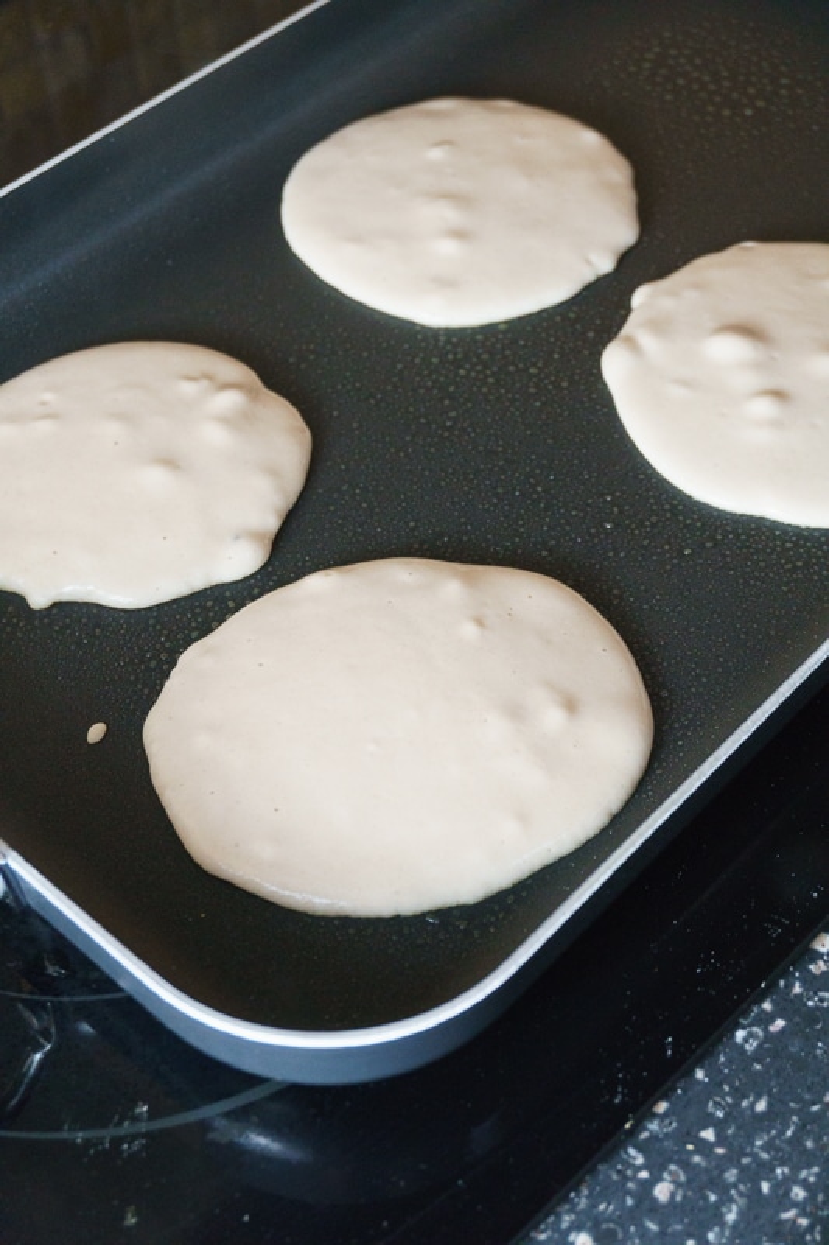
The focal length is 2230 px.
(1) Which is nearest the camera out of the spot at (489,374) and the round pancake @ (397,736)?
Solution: The round pancake @ (397,736)
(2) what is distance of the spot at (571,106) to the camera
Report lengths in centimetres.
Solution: 66.2 centimetres
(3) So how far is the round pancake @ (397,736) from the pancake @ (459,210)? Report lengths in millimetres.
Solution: 181 millimetres
